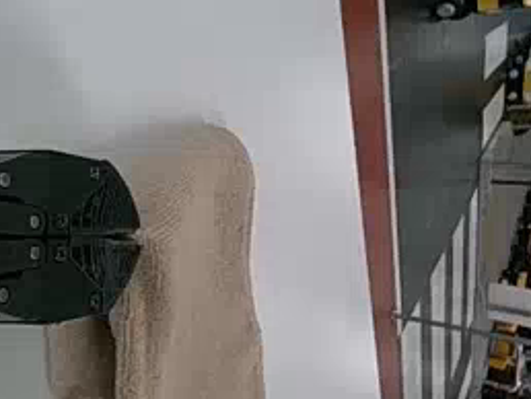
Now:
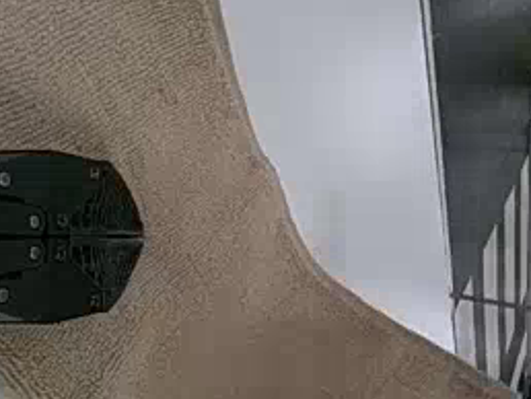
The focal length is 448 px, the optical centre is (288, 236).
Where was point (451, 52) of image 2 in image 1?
[406, 83]
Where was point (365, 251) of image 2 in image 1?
[271, 233]
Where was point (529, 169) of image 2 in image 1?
[478, 200]
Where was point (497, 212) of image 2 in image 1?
[446, 240]
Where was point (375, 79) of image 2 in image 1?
[286, 69]
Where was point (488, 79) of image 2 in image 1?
[441, 112]
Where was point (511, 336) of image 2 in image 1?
[457, 361]
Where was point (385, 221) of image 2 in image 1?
[295, 207]
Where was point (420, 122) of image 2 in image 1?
[336, 119]
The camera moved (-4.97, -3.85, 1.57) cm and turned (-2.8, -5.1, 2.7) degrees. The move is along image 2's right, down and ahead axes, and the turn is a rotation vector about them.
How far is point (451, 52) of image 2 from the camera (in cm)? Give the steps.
In image 1: (406, 83)
Lens distortion: small
Without the rotation = (406, 83) rotated by (2.8, 5.1, -2.7) degrees = (444, 47)
Shift in x = 444 - 451 = -7 px, too small to triangulate
Estimated depth ≈ 314.8 cm
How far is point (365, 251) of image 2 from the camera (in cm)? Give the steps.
In image 1: (271, 233)
Lens distortion: small
Without the rotation = (271, 233) rotated by (2.8, 5.1, -2.7) degrees = (310, 211)
Shift in x = 310 - 365 = -55 px
Pixels from centre = 310 - 288 = 22 px
Depth = (focal length · move right - pixels from centre · move ahead) / shift = (448 · (-4.97) - 22 · 1.57) / (-55) = (-2226.56 - 34.54) / (-55) = -2261.1 / (-55) = 41.1 cm
